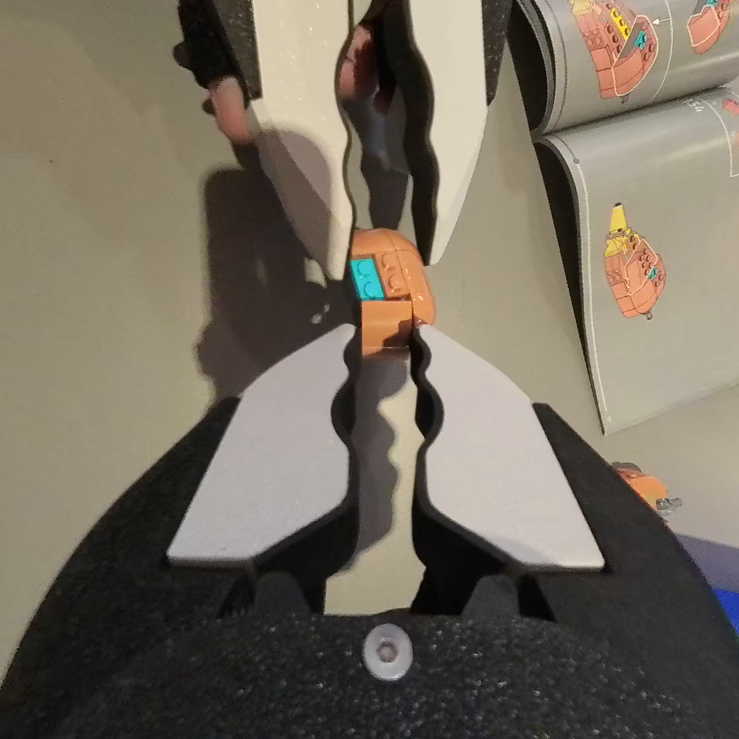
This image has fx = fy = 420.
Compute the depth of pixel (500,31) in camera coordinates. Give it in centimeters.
Pixel (500,31) lies at roughly 13 cm from the camera.

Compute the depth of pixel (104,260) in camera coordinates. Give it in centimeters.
Pixel (104,260) lies at roughly 21 cm from the camera.

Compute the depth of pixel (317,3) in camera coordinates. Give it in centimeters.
Pixel (317,3) lies at roughly 11 cm from the camera.

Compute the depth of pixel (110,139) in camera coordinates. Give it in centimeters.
Pixel (110,139) lies at roughly 20 cm from the camera.

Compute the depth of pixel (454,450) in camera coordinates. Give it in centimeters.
Pixel (454,450) lies at roughly 8 cm from the camera.

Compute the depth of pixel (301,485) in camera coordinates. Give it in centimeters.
Pixel (301,485) lies at roughly 8 cm from the camera.

